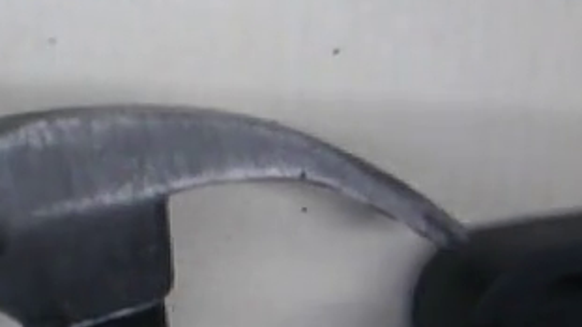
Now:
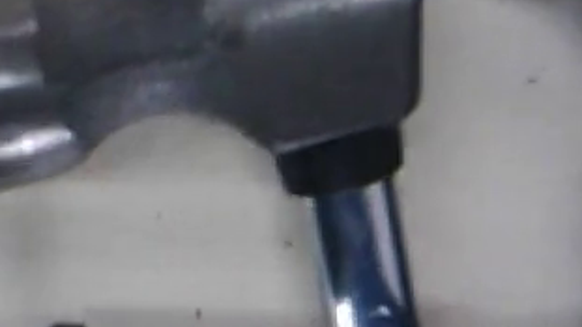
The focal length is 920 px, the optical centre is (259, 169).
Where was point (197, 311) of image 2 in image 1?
out of view
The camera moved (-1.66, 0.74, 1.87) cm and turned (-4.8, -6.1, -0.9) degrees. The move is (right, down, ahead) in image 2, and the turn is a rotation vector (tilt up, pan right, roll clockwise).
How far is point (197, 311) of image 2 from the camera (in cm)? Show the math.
In image 1: out of view, so can't triangulate
Depth: about 13.8 cm
